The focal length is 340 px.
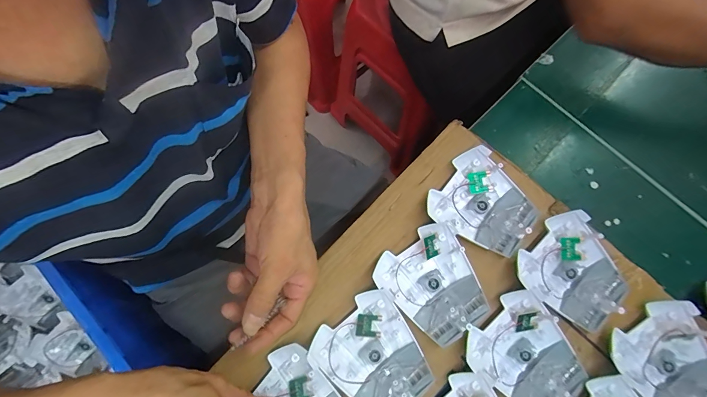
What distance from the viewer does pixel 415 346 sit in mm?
341

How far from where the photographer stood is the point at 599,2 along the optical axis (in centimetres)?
33.6

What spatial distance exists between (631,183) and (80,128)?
0.54 meters

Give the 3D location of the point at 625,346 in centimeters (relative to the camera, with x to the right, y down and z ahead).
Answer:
(27.4, 14.9, 34.2)

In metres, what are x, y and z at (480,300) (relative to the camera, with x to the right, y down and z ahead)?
(0.132, 0.106, 0.352)

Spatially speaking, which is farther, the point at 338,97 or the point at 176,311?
the point at 338,97

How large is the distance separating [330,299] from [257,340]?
0.08 meters

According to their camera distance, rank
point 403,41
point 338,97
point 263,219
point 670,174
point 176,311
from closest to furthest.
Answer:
1. point 263,219
2. point 670,174
3. point 176,311
4. point 403,41
5. point 338,97

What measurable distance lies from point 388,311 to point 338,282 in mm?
61

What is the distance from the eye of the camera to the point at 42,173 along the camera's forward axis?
231 mm

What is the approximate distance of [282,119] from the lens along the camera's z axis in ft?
1.16

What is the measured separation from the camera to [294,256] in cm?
30.3

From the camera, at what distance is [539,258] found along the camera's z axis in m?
0.36

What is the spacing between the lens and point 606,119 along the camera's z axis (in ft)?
1.41

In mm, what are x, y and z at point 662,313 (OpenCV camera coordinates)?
(317, 118, 348)

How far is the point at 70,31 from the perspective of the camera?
184 millimetres

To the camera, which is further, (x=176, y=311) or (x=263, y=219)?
(x=176, y=311)

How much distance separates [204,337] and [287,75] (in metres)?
0.40

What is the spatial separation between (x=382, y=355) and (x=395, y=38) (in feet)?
1.94

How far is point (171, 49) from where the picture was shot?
0.24 metres

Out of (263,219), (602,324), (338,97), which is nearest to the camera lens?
(263,219)

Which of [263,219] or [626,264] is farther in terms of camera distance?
[626,264]
